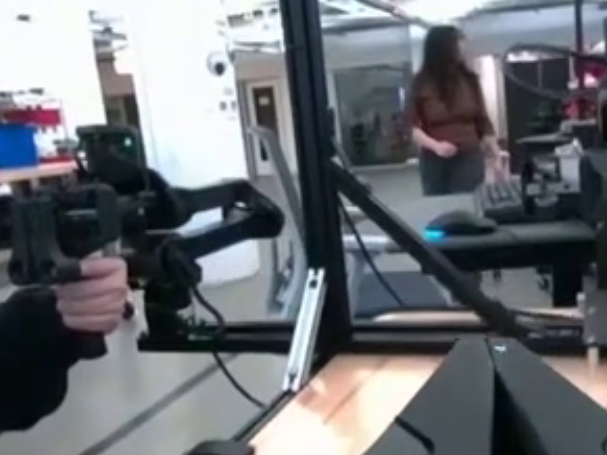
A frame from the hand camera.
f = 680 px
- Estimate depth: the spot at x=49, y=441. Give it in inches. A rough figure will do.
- Around 110 in.
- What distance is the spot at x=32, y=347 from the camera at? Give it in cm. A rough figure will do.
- Approximately 63 cm.
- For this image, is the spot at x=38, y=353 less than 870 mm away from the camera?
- Yes.
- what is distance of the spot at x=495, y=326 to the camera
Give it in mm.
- About 764 mm.
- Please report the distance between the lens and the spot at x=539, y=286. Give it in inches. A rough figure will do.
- About 44 in from the camera.
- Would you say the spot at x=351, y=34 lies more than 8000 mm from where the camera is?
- No.
